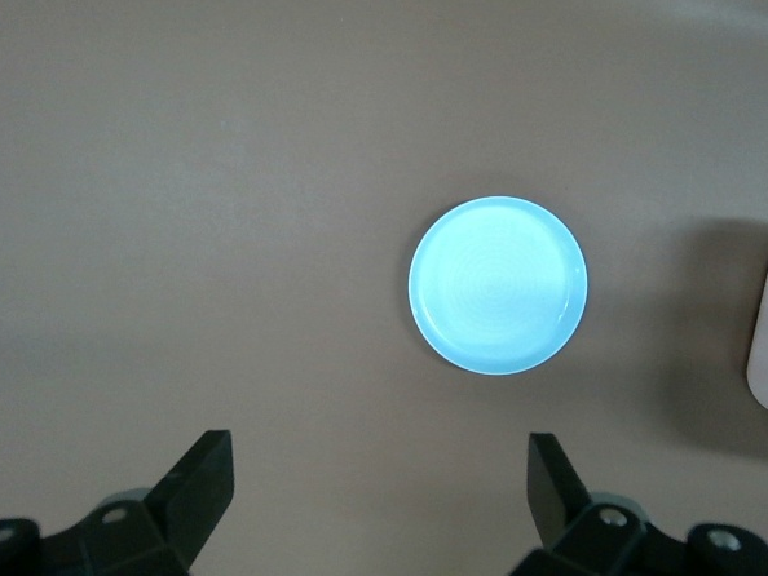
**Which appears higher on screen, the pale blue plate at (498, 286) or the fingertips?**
In the picture, the pale blue plate at (498, 286) appears higher than the fingertips.

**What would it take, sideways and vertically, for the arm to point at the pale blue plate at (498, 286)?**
Go 10.2 cm to the right and 1.4 cm up.

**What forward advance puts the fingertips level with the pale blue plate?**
Looks like 37.2 cm.

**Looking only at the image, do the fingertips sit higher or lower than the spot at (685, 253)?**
The fingertips are lower in the image.

